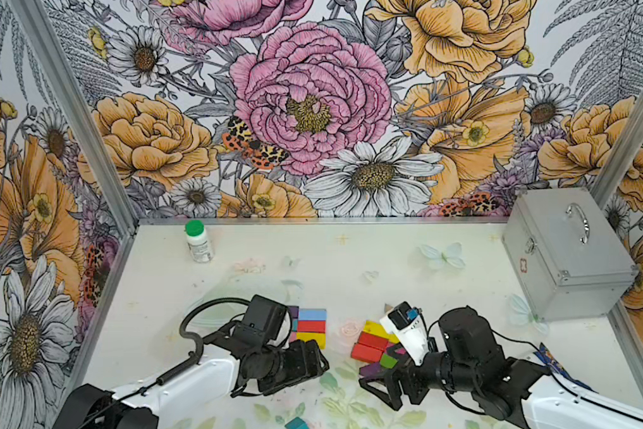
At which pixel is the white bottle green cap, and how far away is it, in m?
(200, 248), 1.108 m
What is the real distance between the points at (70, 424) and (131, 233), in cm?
88.1
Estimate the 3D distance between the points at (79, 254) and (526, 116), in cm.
102.4
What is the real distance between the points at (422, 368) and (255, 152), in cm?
65.2
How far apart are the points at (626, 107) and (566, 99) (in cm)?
14.2
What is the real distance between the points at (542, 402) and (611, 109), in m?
0.764
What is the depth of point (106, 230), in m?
1.180
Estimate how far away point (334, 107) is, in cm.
103.1
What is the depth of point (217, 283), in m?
1.112
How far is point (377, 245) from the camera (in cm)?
119.9
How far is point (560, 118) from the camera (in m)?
1.055
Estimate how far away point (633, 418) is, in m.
0.507
